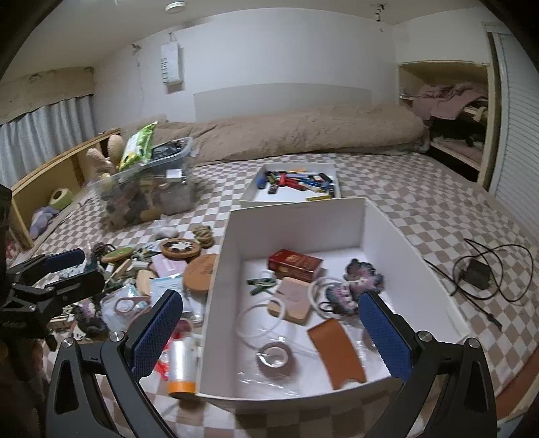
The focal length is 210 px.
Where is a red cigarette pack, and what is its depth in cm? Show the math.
Position in the image: (287, 263)
Edge pixels: (268, 259), (318, 273)
Apparent size = √((318 - 268)² + (273 - 259)²) = 52 px
Actual size ≈ 9.1 cm
Depth = focal length · actual size / apparent size = 210 · 9.1 / 52 = 36.8 cm
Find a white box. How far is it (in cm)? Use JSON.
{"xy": [334, 230], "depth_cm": 40.0}
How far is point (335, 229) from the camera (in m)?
0.40
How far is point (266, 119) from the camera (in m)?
0.99
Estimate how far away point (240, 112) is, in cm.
114.4
